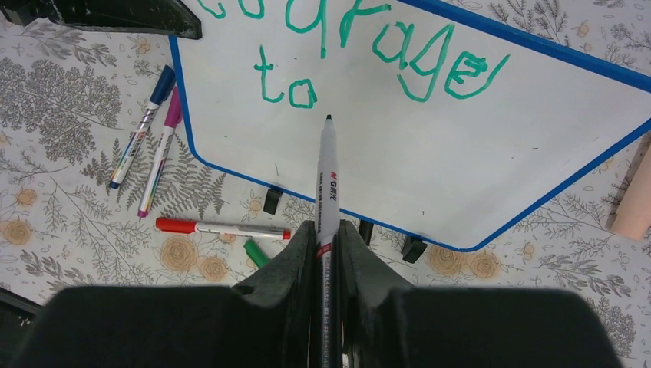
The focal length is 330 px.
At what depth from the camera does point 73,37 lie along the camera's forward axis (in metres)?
0.352

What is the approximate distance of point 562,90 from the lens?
0.644ft

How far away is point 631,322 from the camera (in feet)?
1.181

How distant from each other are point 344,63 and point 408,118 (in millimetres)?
61

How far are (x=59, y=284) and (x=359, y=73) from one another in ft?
1.262

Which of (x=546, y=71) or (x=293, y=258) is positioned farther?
(x=546, y=71)

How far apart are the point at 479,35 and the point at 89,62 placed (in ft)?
1.258

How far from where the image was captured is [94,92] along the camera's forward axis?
0.353m

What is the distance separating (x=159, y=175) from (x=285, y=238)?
0.150 metres

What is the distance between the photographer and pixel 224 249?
35.6 centimetres

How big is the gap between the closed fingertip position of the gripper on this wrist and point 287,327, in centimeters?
9.2

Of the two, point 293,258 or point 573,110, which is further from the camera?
point 573,110

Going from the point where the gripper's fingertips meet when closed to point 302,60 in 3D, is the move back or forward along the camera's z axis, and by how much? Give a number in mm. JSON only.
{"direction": "forward", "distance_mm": 79}

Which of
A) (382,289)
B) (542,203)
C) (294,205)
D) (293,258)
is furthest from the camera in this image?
(294,205)

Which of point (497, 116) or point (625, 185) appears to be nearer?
point (497, 116)

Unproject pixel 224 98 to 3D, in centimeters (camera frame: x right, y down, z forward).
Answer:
(-8.6, -7.4, 27.5)

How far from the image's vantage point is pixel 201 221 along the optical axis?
0.355 metres

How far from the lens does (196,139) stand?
0.323 m

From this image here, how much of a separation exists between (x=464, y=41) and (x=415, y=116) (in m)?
0.060

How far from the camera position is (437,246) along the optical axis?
358 millimetres

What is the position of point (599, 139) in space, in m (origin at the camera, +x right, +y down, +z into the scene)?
(0.174, -0.031, 0.211)

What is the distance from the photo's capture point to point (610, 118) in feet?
0.653

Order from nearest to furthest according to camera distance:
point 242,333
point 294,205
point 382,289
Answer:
point 242,333 → point 382,289 → point 294,205

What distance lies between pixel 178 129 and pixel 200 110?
7.9 cm

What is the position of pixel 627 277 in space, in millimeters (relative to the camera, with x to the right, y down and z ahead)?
(327, 98, 359)

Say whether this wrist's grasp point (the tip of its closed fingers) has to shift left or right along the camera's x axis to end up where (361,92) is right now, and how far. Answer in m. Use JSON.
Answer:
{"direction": "right", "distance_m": 0.024}

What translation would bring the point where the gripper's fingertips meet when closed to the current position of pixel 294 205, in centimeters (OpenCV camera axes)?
(-3.6, 0.0, 20.7)
